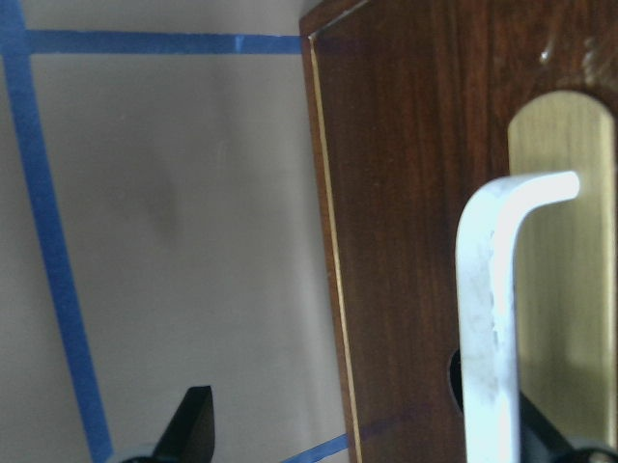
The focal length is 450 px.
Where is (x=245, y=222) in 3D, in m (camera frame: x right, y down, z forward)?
(-0.041, -0.005, 0.258)

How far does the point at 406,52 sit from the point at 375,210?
0.074 metres

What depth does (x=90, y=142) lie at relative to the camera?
21.6 cm

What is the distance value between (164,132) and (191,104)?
2.1cm

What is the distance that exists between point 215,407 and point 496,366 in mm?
191

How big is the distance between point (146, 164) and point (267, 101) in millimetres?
75

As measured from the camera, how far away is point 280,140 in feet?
0.857

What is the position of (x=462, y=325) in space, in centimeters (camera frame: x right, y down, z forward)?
(4.1, 2.7, 12.9)

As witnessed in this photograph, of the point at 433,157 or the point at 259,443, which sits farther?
the point at 259,443

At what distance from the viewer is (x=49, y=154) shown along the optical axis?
8.23 inches

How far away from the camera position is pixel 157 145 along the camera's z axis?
231 millimetres

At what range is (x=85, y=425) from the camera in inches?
9.13

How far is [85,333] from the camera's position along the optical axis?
0.226m

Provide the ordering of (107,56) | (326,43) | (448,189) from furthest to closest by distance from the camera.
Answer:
(326,43), (107,56), (448,189)

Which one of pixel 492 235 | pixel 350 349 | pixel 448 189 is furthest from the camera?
pixel 350 349

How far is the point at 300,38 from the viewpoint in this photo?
10.15 inches

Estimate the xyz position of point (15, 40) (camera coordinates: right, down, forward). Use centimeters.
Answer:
(-13.2, -8.4, 19.8)

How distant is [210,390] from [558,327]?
0.107 m

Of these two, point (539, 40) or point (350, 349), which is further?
point (350, 349)

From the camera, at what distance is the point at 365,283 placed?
243 millimetres

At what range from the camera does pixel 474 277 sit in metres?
0.124

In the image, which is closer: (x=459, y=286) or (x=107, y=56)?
(x=459, y=286)

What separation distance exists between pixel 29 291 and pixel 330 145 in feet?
0.545
